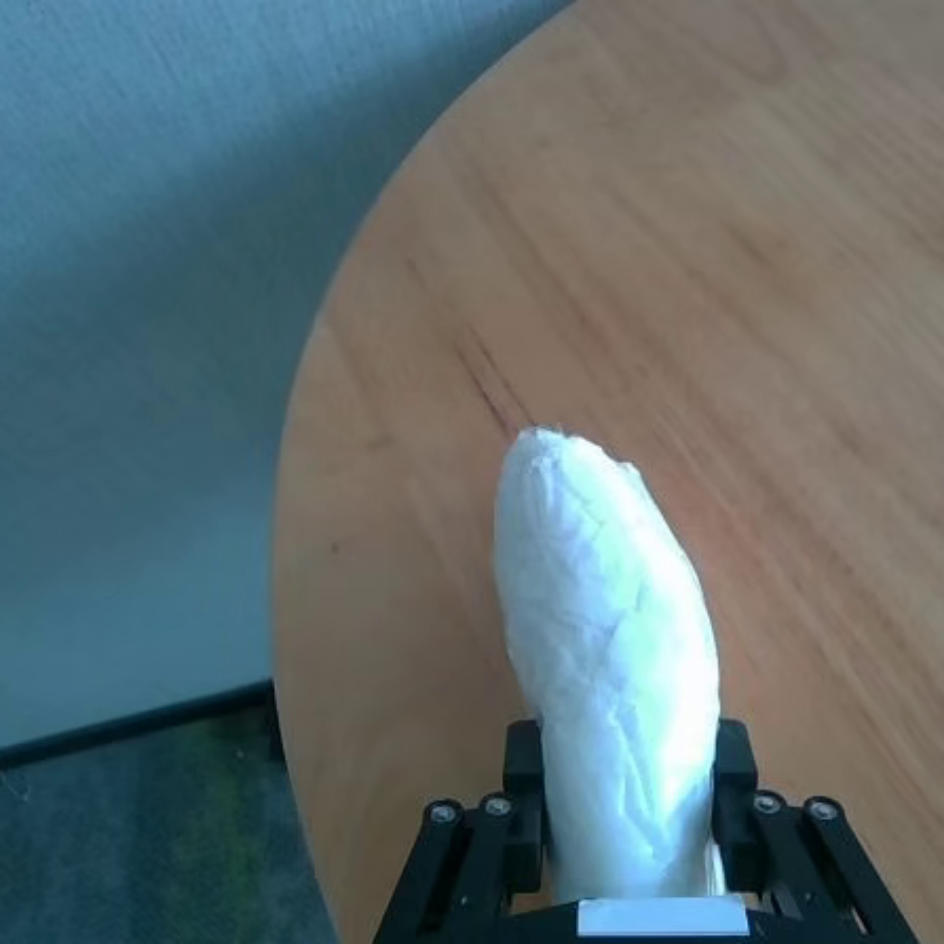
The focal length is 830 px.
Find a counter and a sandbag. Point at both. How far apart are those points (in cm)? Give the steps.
Counter: at (923, 381), depth ≈ 24.3 cm
Sandbag: at (611, 666), depth ≈ 15.9 cm
Gap across the image ≈ 11.8 cm
Depth gap = 24.3 − 15.9 = 8.4 cm
Distance = √(gap across the image² + depth gap²) = √(11.8² + 8.4²) = 14.5 cm
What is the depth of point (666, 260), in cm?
28.0
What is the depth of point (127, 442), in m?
0.584
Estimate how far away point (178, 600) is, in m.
0.763
